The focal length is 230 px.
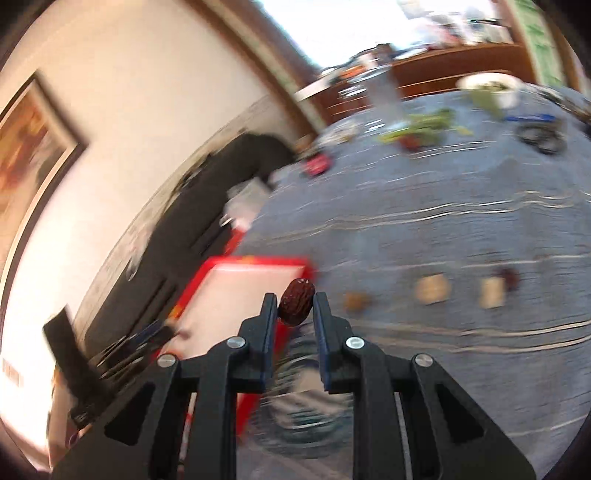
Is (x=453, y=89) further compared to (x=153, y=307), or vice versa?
(x=153, y=307)

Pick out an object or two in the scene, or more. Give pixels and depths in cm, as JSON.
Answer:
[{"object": "date", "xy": [296, 301], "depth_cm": 12.2}]

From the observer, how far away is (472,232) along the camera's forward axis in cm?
18.8

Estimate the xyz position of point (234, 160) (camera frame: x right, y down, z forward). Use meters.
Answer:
(-0.342, -0.486, 1.242)

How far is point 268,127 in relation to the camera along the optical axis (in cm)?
153.3

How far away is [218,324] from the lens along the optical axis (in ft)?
1.088

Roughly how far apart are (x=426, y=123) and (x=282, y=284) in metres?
0.403

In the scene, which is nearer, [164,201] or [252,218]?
[252,218]

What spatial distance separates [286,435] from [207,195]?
119.4 cm

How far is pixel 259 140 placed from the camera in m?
1.308

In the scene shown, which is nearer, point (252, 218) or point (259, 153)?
point (252, 218)

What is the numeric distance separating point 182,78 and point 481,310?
1789 mm

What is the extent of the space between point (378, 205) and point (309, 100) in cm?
116.7

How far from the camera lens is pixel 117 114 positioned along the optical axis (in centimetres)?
92.5

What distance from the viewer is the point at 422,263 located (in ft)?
0.693

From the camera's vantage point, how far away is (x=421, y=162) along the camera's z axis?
0.307m

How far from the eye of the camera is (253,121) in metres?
1.467

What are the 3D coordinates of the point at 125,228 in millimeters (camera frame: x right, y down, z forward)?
(-1010, -93, 1096)
